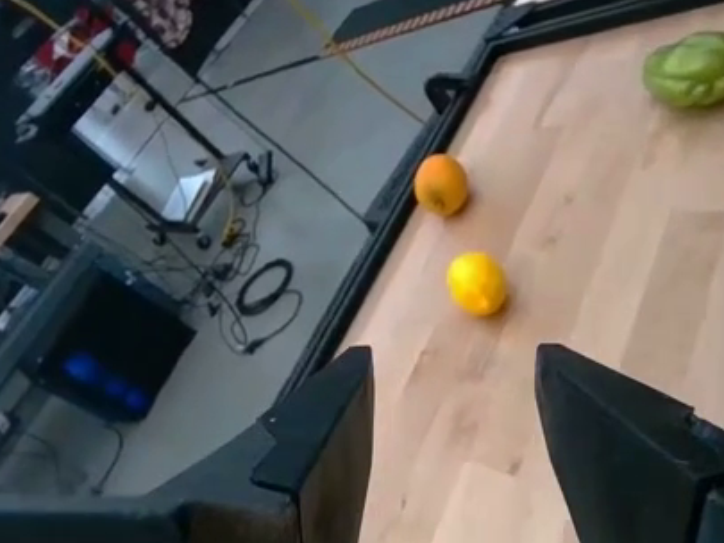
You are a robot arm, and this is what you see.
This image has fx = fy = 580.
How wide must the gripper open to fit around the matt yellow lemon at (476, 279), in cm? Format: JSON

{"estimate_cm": 5.8}

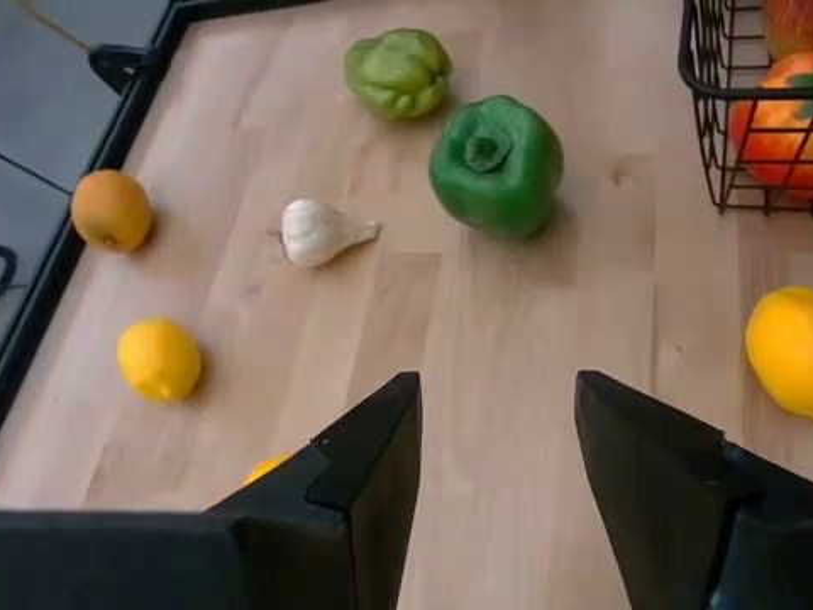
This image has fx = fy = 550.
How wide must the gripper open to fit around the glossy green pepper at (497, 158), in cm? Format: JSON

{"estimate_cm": 7.6}

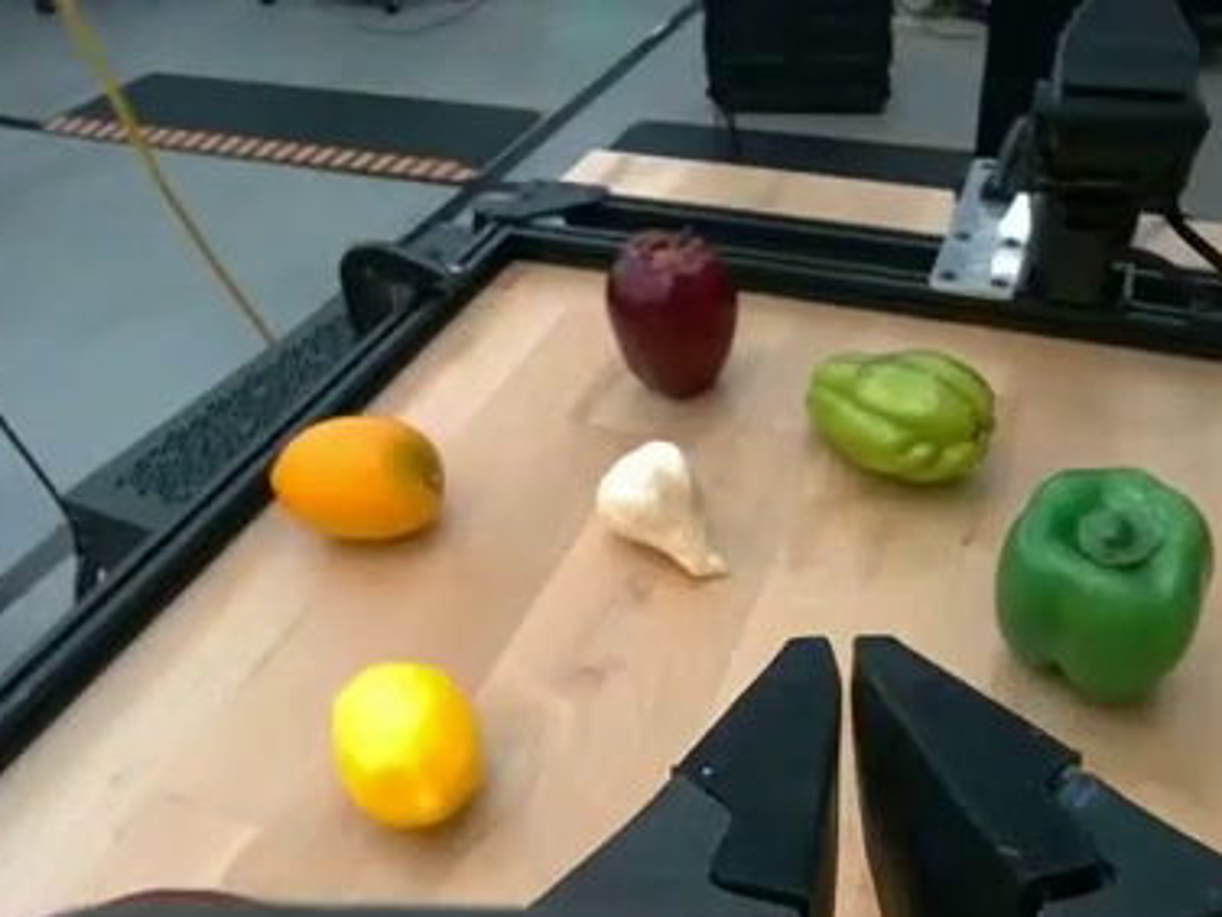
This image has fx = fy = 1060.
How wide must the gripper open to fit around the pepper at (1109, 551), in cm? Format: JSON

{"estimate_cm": 7.5}

